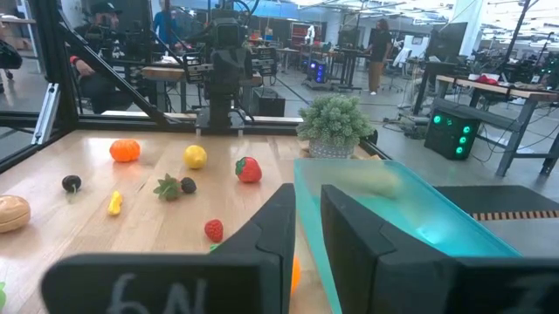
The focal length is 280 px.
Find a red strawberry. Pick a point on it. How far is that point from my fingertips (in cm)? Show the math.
Where the fingertips would meet: pixel (306, 203), depth ≈ 10.9 cm
Red strawberry: pixel (247, 170), depth ≈ 49.4 cm
Ahead = object depth - fingertip depth = 49.4 - 10.9 = 38.5 cm
Right of the fingertips ≈ -6.5 cm
Down from the fingertips ≈ 0.7 cm
Distance = √(ahead² + right² + down²) = √(38.5² + (-6.5)² + 0.7²) = 39.1 cm
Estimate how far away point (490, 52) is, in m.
3.641
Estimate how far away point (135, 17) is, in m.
1.915
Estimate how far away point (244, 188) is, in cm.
48.9
